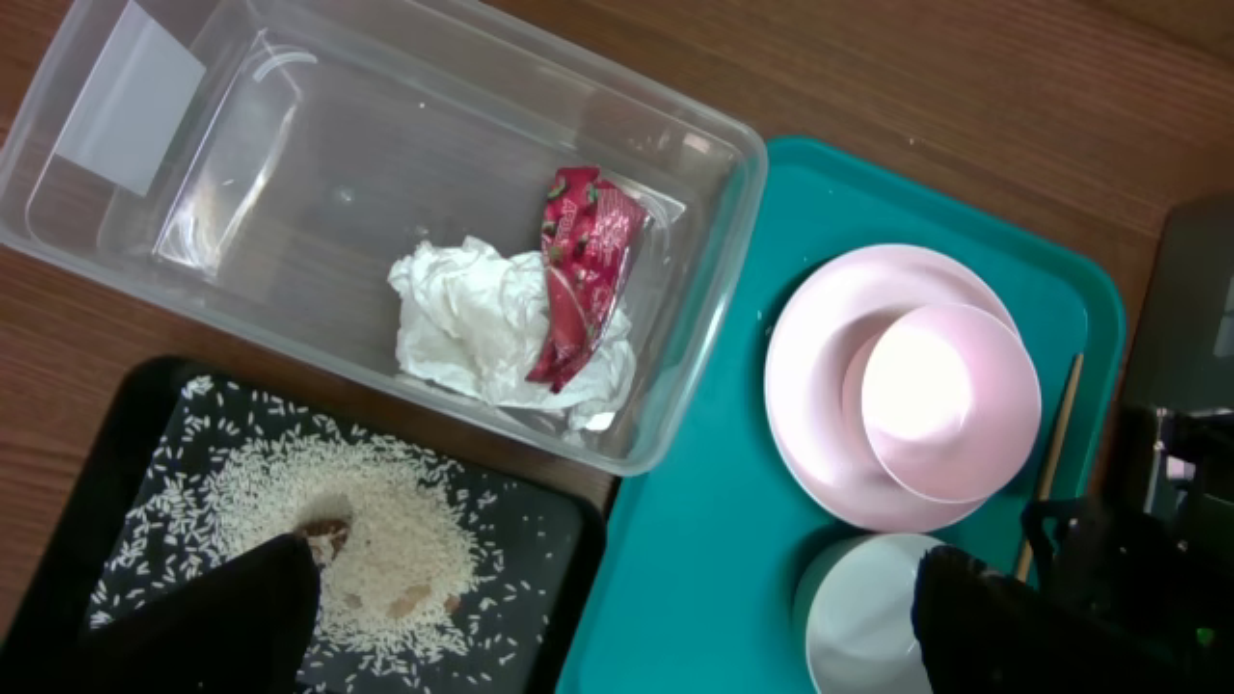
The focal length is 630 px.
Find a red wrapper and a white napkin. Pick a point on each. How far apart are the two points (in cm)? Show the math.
Red wrapper: at (592, 214), depth ≈ 35.9 cm
White napkin: at (473, 320), depth ≈ 34.0 cm
Difference across the image ≈ 8.9 cm
Depth difference = 35.9 − 34.0 = 1.9 cm
Total distance = √(difference across the image² + depth difference²) = √(8.9² + 1.9²) = 9.1 cm
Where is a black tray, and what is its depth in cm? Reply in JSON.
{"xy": [143, 425], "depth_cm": 35.3}
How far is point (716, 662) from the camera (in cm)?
39.3
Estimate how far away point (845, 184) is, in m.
0.430
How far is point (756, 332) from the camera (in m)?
0.413
